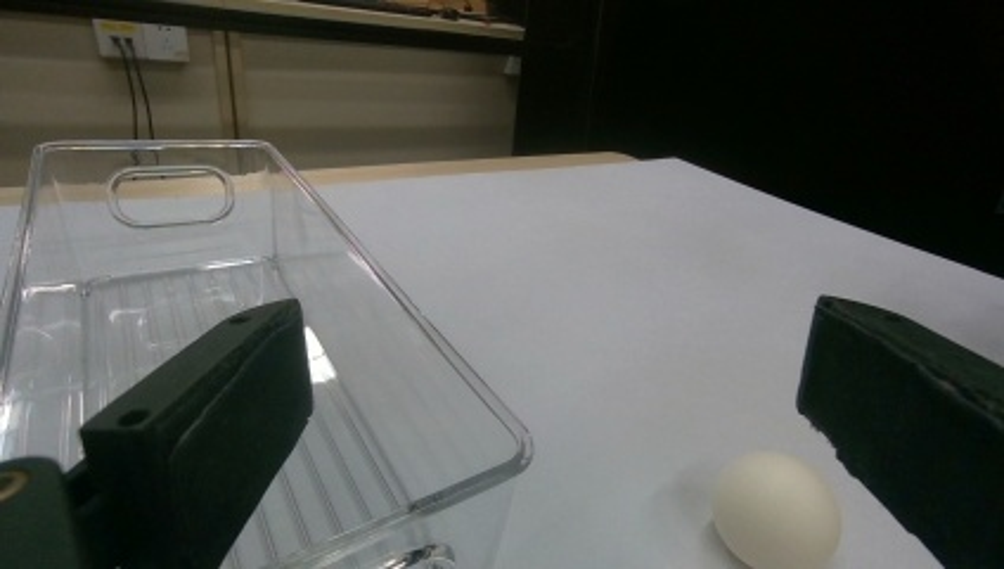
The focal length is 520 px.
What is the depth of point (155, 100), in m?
1.260
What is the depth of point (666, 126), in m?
1.139
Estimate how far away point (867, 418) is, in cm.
7.4
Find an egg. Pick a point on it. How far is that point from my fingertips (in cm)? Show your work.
Where the fingertips would meet: at (546, 319), depth ≈ 11.4 cm
Egg: at (775, 510), depth ≈ 16.9 cm
Forward = object depth - fingertip depth = 16.9 - 11.4 = 5.5 cm
Right of the fingertips ≈ 8.1 cm
Down from the fingertips ≈ 6.7 cm
Total distance = √(forward² + right² + down²) = √(5.5² + 8.1² + 6.7²) = 11.9 cm
